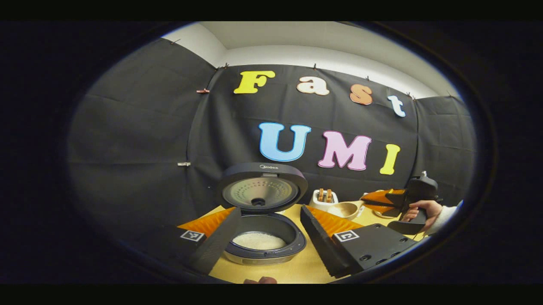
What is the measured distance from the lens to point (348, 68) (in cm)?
81.8

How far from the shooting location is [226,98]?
0.914m

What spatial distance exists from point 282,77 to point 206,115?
2.123ft

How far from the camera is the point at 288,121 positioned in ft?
2.841

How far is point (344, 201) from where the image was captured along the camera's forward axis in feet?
2.742

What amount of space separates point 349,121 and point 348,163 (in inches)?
12.86

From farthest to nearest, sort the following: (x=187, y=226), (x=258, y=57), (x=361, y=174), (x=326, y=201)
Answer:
(x=258, y=57), (x=361, y=174), (x=326, y=201), (x=187, y=226)

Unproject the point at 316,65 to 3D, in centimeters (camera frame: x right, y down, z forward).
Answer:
(36.9, -81.3, 86.1)

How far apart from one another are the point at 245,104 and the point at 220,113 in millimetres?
199

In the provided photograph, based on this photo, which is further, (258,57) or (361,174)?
(258,57)

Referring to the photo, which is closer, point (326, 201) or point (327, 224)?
point (327, 224)

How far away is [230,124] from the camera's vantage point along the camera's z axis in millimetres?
915

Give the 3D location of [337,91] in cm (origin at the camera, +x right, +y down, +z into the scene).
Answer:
(47.0, -49.8, 80.0)

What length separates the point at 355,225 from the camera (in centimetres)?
8.5

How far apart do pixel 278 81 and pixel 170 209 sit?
139.1 cm

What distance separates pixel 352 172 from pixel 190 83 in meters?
1.386

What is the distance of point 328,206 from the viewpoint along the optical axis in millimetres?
558

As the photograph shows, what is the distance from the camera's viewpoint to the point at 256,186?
1.169ft

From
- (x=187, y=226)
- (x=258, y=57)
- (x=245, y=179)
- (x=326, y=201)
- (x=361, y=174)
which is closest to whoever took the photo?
(x=187, y=226)

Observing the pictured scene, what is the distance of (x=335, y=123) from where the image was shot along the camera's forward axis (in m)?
0.821

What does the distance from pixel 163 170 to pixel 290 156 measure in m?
0.897

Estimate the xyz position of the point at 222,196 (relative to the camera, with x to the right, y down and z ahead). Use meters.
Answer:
(-0.135, 0.137, 0.339)

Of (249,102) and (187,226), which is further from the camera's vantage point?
(249,102)
